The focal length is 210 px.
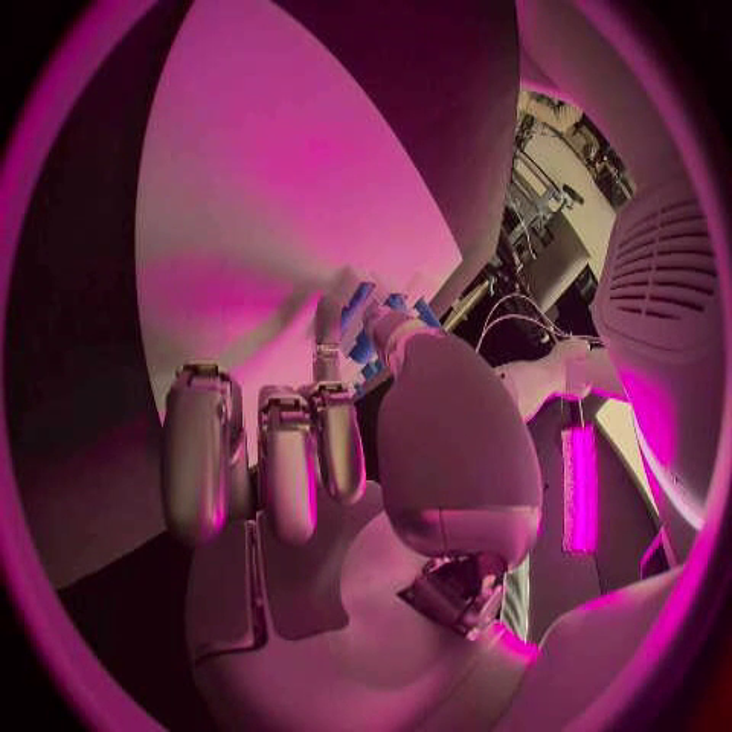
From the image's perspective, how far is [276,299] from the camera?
10.5 cm

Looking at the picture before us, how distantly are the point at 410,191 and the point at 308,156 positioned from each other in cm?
7.8

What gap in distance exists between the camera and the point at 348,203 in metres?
0.09

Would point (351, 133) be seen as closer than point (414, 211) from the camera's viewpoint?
Yes

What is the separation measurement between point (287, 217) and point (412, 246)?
12.5 centimetres

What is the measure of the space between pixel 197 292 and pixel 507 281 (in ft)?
2.88

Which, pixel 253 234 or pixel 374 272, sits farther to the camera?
pixel 374 272

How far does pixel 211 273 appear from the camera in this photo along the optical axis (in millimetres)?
66

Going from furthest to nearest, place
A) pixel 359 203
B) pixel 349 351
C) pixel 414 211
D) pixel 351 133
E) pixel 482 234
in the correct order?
pixel 482 234, pixel 349 351, pixel 414 211, pixel 359 203, pixel 351 133

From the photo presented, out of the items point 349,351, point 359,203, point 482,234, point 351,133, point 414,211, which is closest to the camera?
point 351,133

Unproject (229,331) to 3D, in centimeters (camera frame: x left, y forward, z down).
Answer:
(6.9, 9.3, -1.4)

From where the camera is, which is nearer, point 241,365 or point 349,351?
point 241,365

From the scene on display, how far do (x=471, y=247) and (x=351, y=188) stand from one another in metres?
0.32

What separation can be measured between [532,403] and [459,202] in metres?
0.37

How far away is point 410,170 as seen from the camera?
0.10 m

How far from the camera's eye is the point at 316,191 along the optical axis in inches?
2.94

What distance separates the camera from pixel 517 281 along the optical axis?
608 mm

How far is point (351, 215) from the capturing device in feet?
0.32

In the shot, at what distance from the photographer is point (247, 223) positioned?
0.210ft

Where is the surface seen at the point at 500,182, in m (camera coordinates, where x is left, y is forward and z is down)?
(-0.189, 0.200, -0.199)

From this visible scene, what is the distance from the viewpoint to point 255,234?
2.73 inches

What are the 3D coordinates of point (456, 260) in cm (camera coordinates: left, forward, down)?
(-15.4, 29.8, -13.6)
